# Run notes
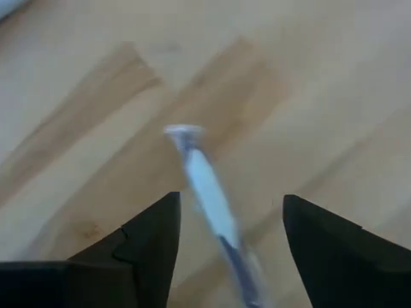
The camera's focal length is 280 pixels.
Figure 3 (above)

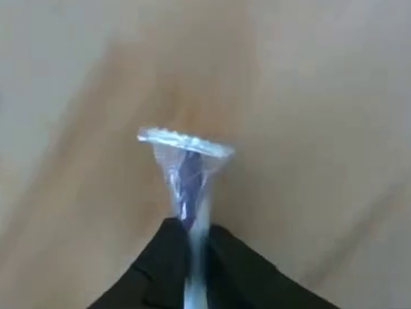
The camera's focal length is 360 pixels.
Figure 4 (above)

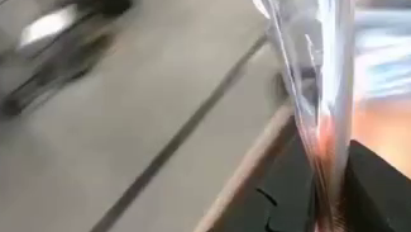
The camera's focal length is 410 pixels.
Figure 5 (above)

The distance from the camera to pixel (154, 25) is 117 inches.
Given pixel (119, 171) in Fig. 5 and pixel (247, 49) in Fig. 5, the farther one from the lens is pixel (247, 49) in Fig. 5.
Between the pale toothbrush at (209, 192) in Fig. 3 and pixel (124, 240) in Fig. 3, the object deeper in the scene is the pale toothbrush at (209, 192) in Fig. 3.
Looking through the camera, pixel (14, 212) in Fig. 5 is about 81 inches away.
